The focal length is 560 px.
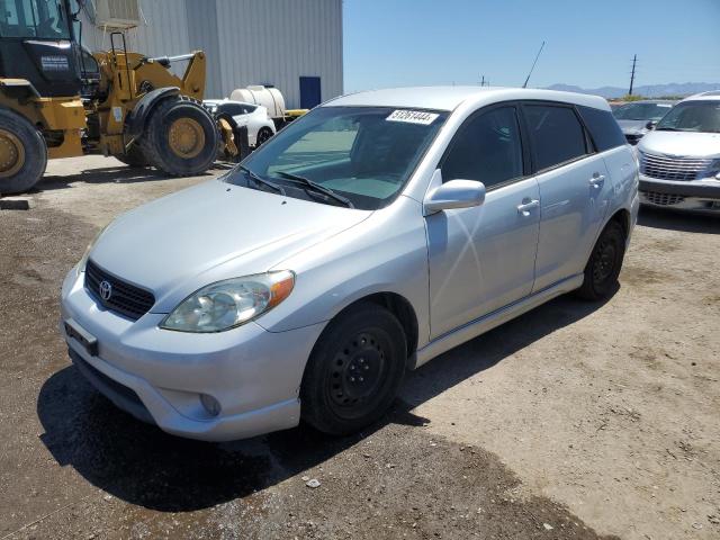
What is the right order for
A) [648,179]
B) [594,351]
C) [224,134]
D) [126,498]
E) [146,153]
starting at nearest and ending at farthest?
[126,498] < [594,351] < [648,179] < [146,153] < [224,134]

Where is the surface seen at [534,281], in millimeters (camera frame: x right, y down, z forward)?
(1169, 79, 3744)

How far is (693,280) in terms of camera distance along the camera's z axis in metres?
5.29

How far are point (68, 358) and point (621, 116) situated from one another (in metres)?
12.1

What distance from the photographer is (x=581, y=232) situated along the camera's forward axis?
4035 millimetres

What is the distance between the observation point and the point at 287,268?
96.5 inches

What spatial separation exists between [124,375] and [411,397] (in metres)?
1.58

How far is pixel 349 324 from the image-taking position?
2615 mm

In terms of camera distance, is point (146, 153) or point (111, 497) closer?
point (111, 497)

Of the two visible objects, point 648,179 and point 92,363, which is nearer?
point 92,363

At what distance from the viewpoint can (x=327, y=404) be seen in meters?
2.66

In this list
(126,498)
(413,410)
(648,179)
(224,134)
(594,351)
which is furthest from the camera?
(224,134)

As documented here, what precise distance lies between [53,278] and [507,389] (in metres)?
4.12

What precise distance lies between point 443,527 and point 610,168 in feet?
10.4

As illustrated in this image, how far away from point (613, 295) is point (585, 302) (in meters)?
0.40

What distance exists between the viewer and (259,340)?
2.33m

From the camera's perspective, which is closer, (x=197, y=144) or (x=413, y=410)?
(x=413, y=410)

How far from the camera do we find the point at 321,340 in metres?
2.55

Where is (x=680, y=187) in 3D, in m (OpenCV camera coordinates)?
(4.09, -1.06, 7.15)

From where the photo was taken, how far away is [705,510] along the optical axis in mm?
2410

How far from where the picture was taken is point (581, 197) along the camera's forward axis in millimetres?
3955

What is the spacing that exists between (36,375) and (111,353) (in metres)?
1.33

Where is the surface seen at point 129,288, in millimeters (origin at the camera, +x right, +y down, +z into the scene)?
(-1057, 85, 2574)
